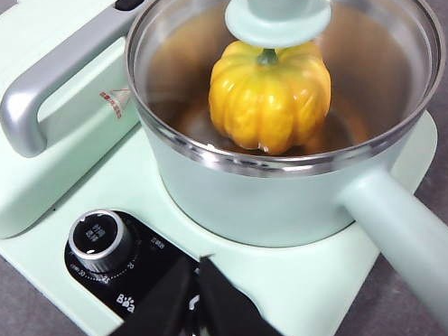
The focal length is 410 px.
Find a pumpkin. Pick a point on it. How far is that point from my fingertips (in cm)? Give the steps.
Where the fingertips would meet: pixel (195, 271), depth: about 12.3 cm
Pumpkin: pixel (268, 93), depth: about 24.4 cm
Ahead = object depth - fingertip depth = 24.4 - 12.3 = 12.1 cm
Right of the fingertips: about 4.5 cm
Down from the fingertips: about -7.8 cm
Straight-line distance = sqrt(ahead^2 + right^2 + down^2) = sqrt(12.1^2 + 4.5^2 + (-7.8)^2) = 15.1 cm
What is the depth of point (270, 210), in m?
0.204
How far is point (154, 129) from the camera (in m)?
0.198
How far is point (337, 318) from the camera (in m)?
0.217
